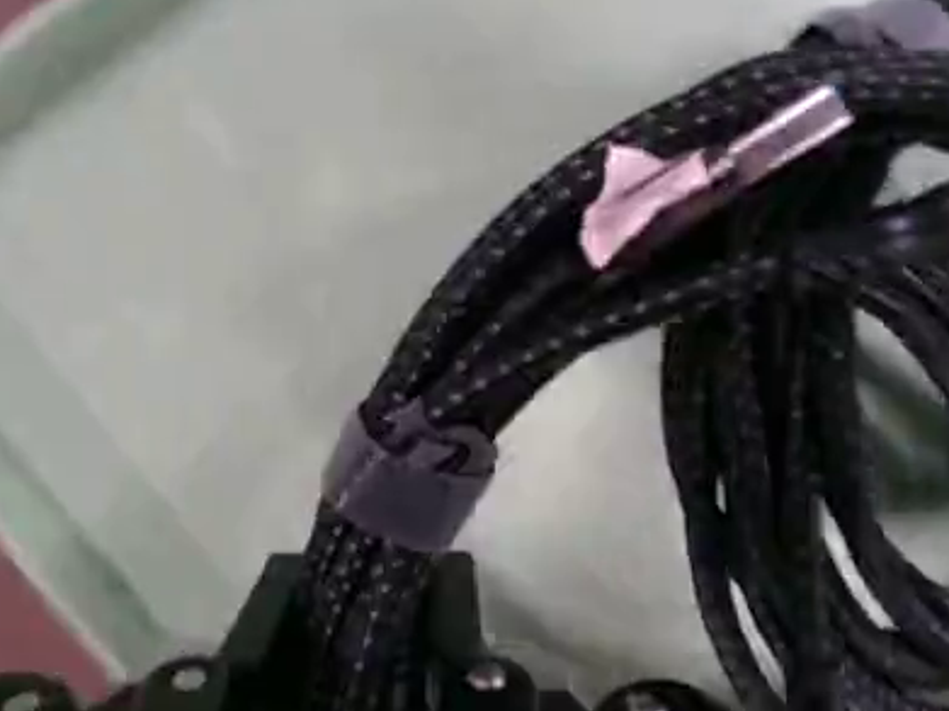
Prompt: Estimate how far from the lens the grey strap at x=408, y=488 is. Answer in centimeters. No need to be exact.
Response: 12 centimeters.

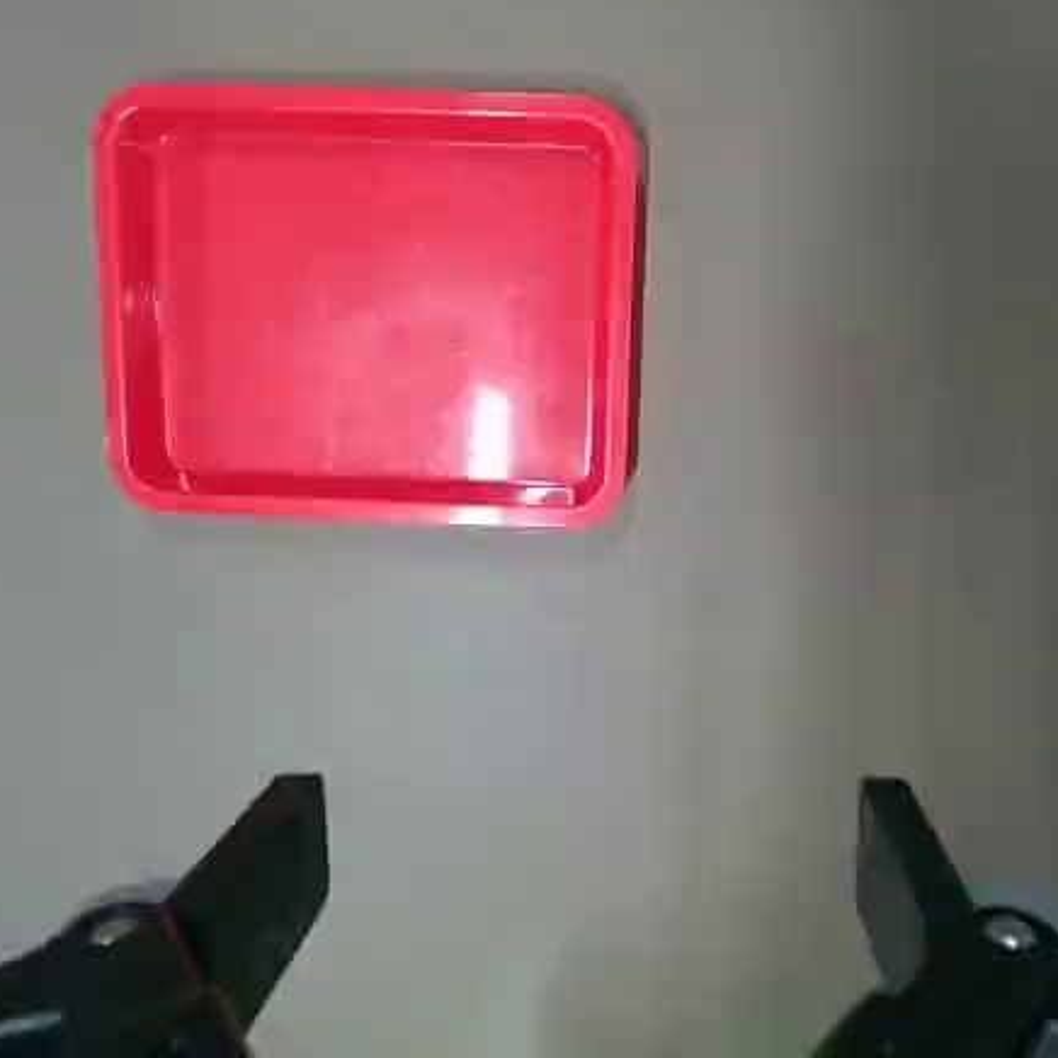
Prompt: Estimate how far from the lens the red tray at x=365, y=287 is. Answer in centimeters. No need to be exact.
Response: 61 centimeters.

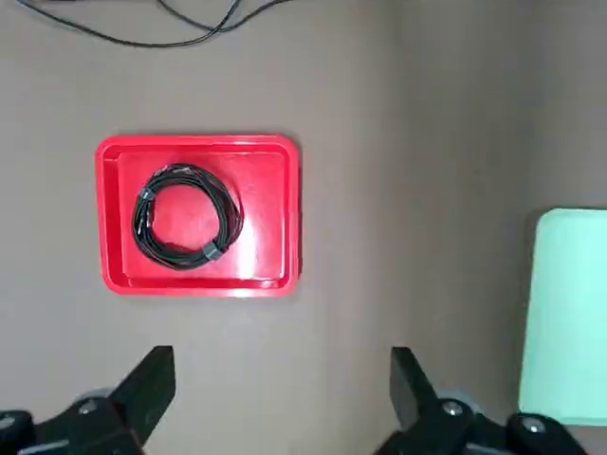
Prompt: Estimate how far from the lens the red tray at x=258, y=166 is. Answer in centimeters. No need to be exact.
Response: 62 centimeters.

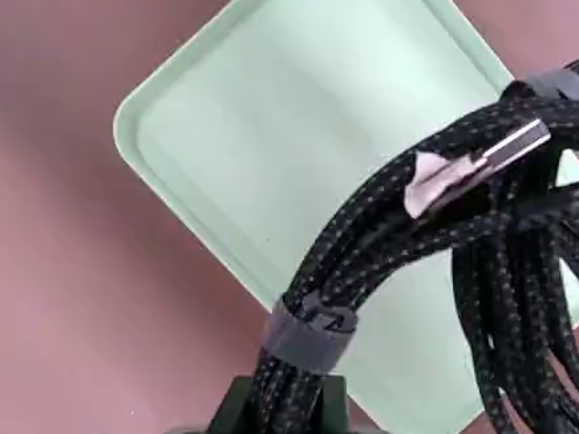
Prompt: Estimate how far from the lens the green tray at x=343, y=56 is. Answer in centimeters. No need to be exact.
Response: 40 centimeters.

